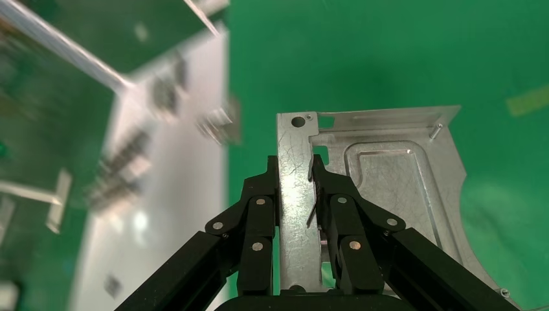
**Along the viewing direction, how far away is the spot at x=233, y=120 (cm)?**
39.2 cm

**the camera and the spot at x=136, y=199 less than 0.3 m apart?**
no

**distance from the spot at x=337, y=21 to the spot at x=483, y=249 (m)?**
0.305 m

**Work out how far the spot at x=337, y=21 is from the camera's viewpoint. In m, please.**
0.369 m

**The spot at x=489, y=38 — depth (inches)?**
10.8 in

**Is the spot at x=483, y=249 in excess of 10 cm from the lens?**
yes

